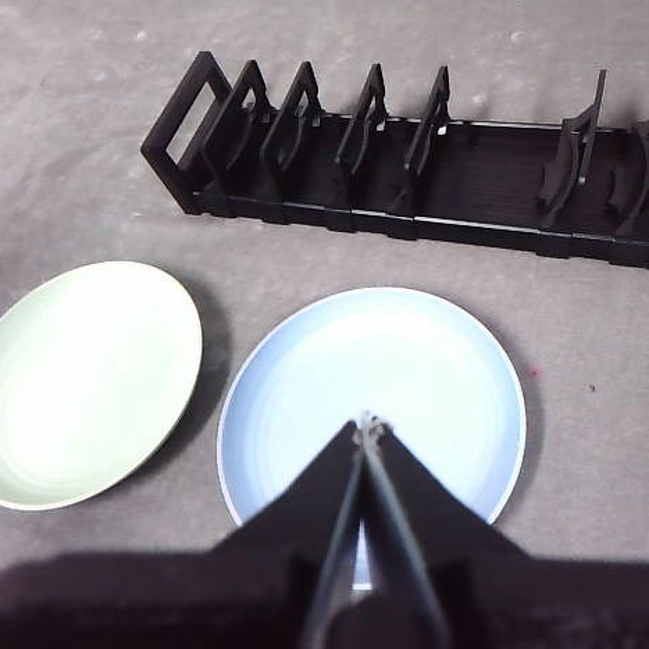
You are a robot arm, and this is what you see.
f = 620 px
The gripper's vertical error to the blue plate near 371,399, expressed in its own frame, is 14.1 cm down.
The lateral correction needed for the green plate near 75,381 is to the left.
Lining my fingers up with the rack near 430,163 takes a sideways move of 4.9 cm right.
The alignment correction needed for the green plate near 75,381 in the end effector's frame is 23.2 cm left and 15.7 cm down.
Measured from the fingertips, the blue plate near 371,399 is 31.3 cm away.
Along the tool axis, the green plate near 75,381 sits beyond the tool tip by 33.8 cm.
